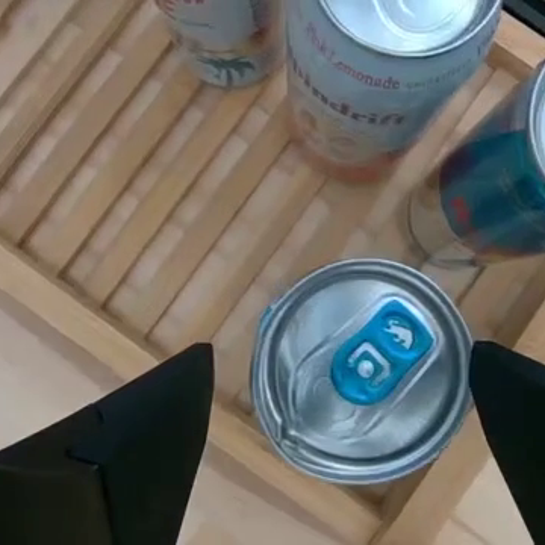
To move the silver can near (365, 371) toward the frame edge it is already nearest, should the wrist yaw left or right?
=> left
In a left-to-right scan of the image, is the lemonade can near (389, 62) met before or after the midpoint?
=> after
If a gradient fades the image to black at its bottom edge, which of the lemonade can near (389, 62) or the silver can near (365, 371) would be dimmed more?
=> the silver can
